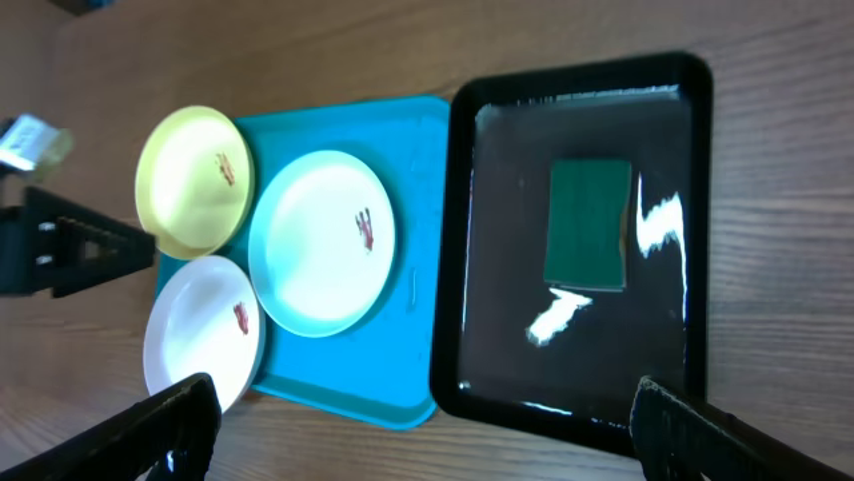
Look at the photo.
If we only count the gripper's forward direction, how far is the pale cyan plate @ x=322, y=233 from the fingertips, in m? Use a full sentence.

Only counting the approach direction, the pale cyan plate @ x=322, y=233 is forward of the fingertip plane by 0.341 m.

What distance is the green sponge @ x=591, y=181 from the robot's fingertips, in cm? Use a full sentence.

Distance from the claw tips to the green sponge @ x=591, y=181 is estimated at 25.8 cm.

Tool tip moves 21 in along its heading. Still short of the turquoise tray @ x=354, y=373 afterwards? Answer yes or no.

no

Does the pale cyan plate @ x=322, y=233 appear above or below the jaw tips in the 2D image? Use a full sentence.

In the 2D image, the pale cyan plate @ x=322, y=233 is above the jaw tips.

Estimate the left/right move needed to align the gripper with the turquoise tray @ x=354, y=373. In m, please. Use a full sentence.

The left/right gap between the gripper fingers and the turquoise tray @ x=354, y=373 measures 0.068 m to the left.

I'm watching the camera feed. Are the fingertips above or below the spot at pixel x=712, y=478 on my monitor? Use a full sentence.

In the shot, the fingertips are above the spot at pixel x=712, y=478.

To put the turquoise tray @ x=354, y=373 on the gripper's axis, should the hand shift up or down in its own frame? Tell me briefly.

It's down in the gripper's frame.

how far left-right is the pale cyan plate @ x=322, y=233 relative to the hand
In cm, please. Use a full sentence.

The lateral move that lines the hand up with the pale cyan plate @ x=322, y=233 is 10.8 cm to the left.

